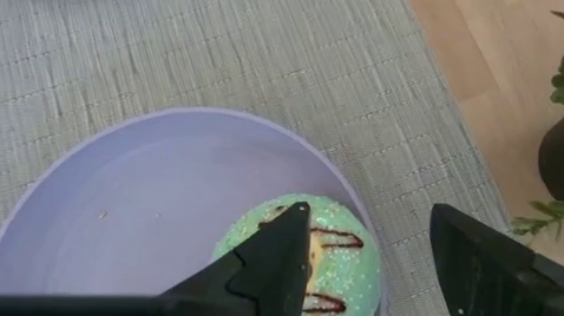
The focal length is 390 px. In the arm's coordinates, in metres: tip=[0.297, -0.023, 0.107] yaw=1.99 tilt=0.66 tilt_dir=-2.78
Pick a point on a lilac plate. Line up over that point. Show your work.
Lilac plate: pixel (133, 215)
Spot straight below the gripper: (350, 255)
Gap right in the image: about -0.120 m
Gap up in the image: about 0.025 m
Image right, in the arm's axes = (cos(yaw), sin(yaw)) = (cos(1.99), sin(1.99)) = (-0.407, 0.913)
Image up, in the arm's axes = (-sin(yaw), cos(yaw)) = (-0.913, -0.407)
Move = gap right * image right + gap up * image up = -0.120 * (-0.407, 0.913) + 0.025 * (-0.913, -0.407) = (0.026, -0.120) m
Goal = tip + move = (0.297, -0.023) + (0.026, -0.120) = (0.323, -0.143) m
Distance to move = sqrt(0.026^2 + (-0.120)^2) = 0.123 m
Lined up to begin with (within 0.02 m)? 0.123 >= 0.02, so no
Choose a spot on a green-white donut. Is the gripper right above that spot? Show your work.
Green-white donut: pixel (342, 297)
Spot straight below the gripper: (350, 255)
Gap right in the image: about -0.004 m
Gap up in the image: about -0.018 m
Image right, in the arm's axes = (cos(yaw), sin(yaw)) = (cos(1.99), sin(1.99)) = (-0.407, 0.913)
Image up, in the arm's axes = (-sin(yaw), cos(yaw)) = (-0.913, -0.407)
Move = gap right * image right + gap up * image up = -0.004 * (-0.407, 0.913) + (-0.018) * (-0.913, -0.407) = (0.018, 0.004) m
Goal = tip + move = (0.297, -0.023) + (0.018, 0.004) = (0.315, -0.019) m
Distance to move = sqrt(0.018^2 + 0.004^2) = 0.018 m
Lined up (within 0.02 m)? 0.018 < 0.02, so yes
